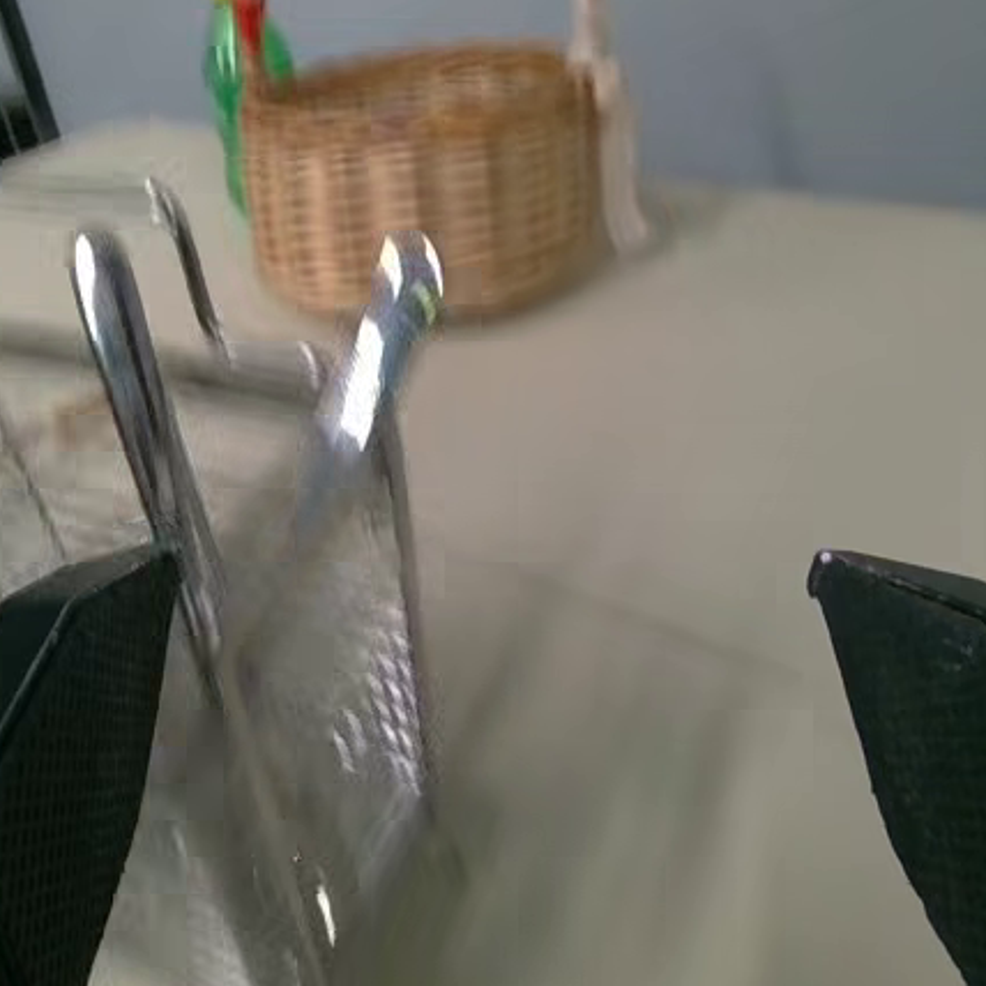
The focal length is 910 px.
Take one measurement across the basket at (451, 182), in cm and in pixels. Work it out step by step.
Physical span ≈ 19.7 cm
Endpoints: (250, 198), (597, 171)
Span in pixels = sqrt((597 - 250)^2 + (198 - 171)^2) = 348 px
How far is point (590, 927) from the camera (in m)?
0.24
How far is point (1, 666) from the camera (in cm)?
6.8
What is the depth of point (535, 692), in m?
0.30
